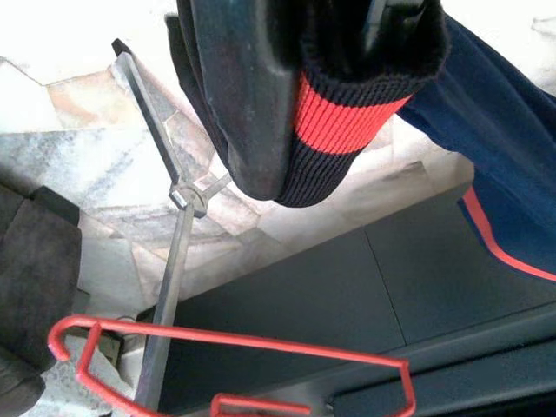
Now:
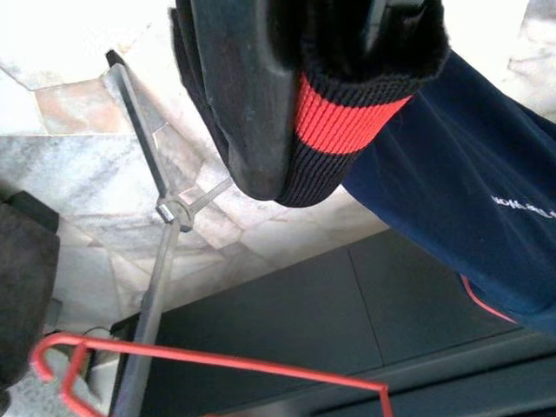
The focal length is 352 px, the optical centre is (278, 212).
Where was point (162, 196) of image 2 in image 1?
[174, 183]
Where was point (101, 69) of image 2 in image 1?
[108, 59]
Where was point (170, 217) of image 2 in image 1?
[183, 203]
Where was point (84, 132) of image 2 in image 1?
[97, 125]
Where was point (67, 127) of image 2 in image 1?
[80, 120]
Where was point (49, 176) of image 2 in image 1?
[67, 171]
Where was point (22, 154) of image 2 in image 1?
[39, 149]
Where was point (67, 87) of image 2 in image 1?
[77, 80]
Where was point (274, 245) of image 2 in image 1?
[292, 229]
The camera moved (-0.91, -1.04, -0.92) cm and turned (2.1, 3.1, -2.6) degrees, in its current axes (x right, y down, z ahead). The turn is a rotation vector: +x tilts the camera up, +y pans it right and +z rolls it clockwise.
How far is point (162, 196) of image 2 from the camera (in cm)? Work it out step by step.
Match in image 1: (174, 183)
Lens distortion: small
Without the rotation = (174, 183) rotated by (-2.1, -3.1, 2.6) degrees = (154, 190)
Parallax in x = 154 - 162 = -8 px, too small to triangulate
Estimated depth ≈ 64.4 cm
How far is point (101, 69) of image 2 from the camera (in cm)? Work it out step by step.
Match in image 1: (108, 59)
Lens distortion: small
Without the rotation = (108, 59) rotated by (-2.1, -3.1, 2.6) degrees = (94, 62)
Parallax in x = 94 - 101 = -7 px, too small to triangulate
Estimated depth ≈ 74.9 cm
